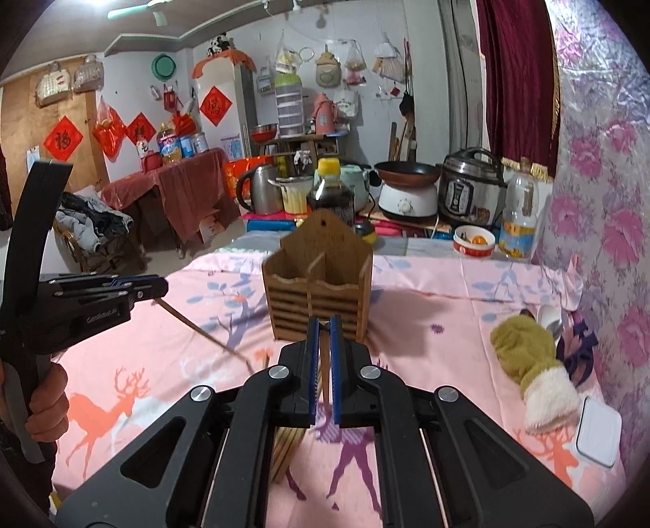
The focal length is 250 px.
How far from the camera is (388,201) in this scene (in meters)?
0.863

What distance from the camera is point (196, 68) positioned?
5.887 feet

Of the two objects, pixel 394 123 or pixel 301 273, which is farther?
pixel 394 123

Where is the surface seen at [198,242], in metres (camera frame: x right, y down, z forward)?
(-1.128, -0.156, 2.017)

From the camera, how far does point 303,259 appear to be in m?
0.385

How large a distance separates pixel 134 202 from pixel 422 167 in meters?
2.224

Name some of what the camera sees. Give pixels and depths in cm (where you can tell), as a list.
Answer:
- soy sauce bottle [330,195]: 35.5 cm
- single chopstick [202,332]
- white lidded box [597,431]
- bowl [474,241]
- green-and-white mitten [532,374]

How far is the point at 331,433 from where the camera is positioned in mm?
237

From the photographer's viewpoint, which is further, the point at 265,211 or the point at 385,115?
the point at 385,115

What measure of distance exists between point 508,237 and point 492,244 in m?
0.070

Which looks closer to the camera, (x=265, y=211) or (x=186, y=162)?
(x=265, y=211)

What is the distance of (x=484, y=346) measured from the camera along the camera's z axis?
1.063ft

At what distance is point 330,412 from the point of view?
26.4 centimetres

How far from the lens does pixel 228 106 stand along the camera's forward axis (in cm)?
198.0

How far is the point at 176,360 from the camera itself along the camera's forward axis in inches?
13.14

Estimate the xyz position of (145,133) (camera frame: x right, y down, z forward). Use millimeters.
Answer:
(-1945, -1364, 1925)

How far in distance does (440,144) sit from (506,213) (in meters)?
1.659

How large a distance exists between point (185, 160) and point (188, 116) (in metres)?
1.257
